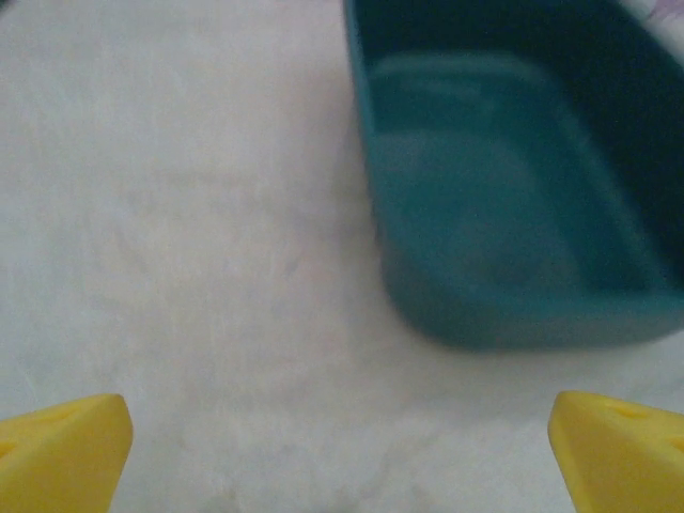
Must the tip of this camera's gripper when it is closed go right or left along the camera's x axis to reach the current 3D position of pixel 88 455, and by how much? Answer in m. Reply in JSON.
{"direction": "left", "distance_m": 0.048}

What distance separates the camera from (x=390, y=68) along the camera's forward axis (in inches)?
11.31

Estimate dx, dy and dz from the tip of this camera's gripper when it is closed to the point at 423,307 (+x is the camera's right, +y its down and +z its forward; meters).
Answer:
(0.032, -0.017, 0.065)

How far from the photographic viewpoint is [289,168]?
24.3cm

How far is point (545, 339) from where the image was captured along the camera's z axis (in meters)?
0.154

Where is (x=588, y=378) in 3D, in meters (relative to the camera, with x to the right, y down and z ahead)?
(0.108, 0.052, 0.178)

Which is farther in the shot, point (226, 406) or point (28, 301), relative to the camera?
point (28, 301)

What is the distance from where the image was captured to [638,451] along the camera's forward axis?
0.067 meters

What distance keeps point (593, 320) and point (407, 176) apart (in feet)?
0.444

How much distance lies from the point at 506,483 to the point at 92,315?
18.5cm

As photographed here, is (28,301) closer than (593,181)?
Yes

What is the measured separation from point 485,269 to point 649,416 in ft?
0.438

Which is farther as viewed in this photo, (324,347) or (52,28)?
(52,28)

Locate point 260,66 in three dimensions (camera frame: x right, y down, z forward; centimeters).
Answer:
(-5.4, -13.7, 30.0)

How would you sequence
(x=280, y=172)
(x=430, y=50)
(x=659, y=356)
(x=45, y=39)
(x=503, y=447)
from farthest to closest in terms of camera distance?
(x=45, y=39) > (x=430, y=50) > (x=280, y=172) > (x=659, y=356) > (x=503, y=447)

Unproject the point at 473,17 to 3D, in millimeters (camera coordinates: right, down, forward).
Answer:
(91, -159, 275)

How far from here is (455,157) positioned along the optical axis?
25.2 centimetres

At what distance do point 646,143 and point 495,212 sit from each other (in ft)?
0.292

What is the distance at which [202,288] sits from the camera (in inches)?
7.75

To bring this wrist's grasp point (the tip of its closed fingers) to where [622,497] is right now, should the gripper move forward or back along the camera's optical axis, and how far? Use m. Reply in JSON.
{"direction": "back", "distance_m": 0.021}

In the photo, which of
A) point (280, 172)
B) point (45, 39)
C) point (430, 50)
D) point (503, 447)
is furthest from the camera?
point (45, 39)

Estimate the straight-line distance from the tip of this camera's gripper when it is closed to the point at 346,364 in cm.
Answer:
8.6

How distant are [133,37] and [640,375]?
0.386m

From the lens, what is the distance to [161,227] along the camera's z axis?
0.216 meters

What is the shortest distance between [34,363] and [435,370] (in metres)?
0.169

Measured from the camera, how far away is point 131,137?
0.833 feet

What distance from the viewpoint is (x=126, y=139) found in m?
0.253
